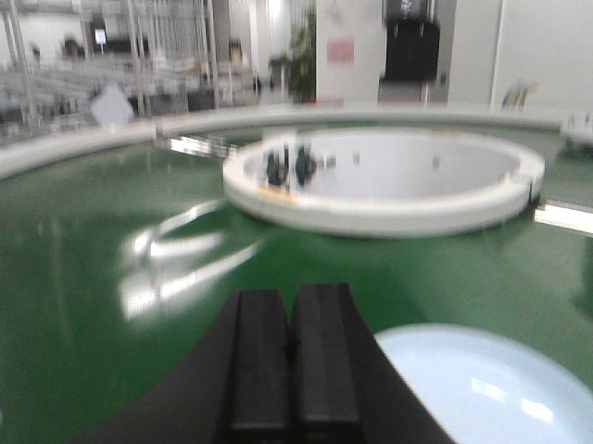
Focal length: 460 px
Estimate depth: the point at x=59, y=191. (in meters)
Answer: ~0.862 meters
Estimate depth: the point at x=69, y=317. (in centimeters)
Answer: ~45.8 centimeters
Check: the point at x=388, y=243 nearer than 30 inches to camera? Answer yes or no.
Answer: Yes
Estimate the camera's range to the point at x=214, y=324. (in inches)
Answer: ~4.0 inches
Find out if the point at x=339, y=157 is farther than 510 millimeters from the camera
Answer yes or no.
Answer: Yes
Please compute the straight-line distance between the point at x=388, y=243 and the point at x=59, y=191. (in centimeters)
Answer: ~62.3 centimeters
